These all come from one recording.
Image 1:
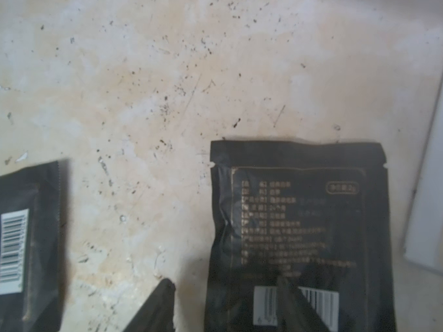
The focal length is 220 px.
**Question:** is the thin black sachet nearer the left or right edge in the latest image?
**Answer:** right

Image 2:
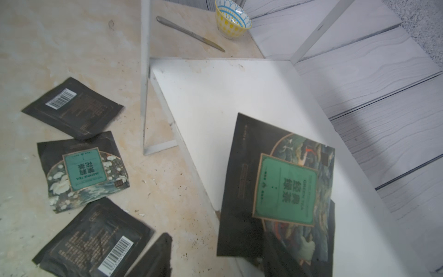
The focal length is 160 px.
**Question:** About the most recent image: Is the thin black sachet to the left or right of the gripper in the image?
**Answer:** left

